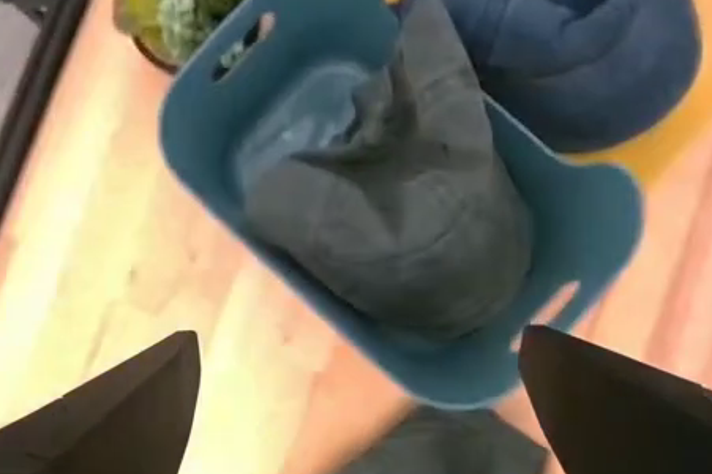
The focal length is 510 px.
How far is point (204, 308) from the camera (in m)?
0.427
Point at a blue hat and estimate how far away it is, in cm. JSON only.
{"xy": [578, 32], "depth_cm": 31.4}
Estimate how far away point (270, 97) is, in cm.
42.3
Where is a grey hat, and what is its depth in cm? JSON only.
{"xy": [392, 210], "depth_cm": 31.5}
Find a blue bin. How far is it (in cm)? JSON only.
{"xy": [248, 116], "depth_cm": 41.8}
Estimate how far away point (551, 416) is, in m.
0.095
